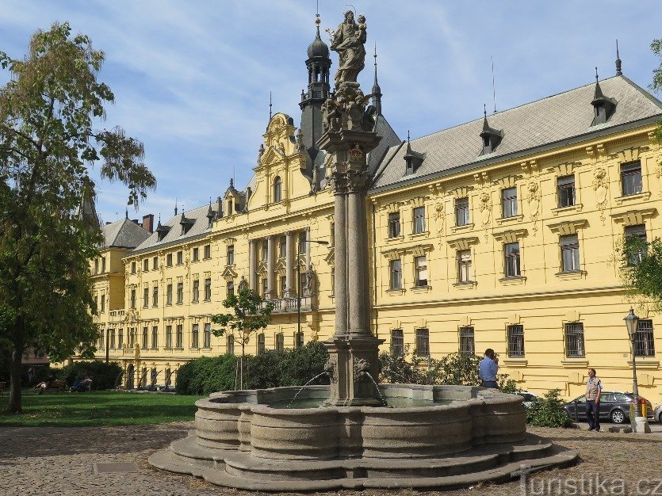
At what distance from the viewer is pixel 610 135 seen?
90.0 feet

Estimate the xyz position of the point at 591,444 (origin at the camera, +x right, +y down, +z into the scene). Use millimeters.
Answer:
(5500, 4165, 13358)

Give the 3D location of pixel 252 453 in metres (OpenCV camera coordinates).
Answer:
(-1.28, 3.35, 10.35)

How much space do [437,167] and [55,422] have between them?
23.7m

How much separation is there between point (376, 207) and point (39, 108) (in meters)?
19.8

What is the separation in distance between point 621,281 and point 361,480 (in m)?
21.1

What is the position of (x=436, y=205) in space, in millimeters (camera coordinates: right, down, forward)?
(5695, -2285, 34541)

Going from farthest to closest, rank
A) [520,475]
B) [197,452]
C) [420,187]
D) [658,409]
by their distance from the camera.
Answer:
[420,187]
[658,409]
[197,452]
[520,475]

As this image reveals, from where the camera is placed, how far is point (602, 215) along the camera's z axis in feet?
90.9

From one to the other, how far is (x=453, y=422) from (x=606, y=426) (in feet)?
35.9

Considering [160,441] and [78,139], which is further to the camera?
[78,139]

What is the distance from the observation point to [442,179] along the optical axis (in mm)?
34107

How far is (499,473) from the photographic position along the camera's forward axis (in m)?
9.54

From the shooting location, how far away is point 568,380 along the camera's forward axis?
28.1 meters

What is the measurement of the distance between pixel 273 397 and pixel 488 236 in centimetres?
1876

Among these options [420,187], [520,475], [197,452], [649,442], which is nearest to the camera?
[520,475]

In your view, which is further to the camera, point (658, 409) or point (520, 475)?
point (658, 409)

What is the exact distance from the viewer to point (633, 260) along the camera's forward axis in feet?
86.6

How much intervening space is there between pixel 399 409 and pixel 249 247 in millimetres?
39649

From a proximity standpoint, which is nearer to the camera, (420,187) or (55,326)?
(55,326)

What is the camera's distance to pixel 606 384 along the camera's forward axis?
26.8 meters

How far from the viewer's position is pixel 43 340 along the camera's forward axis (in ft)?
80.2

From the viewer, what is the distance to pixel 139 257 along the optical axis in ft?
210
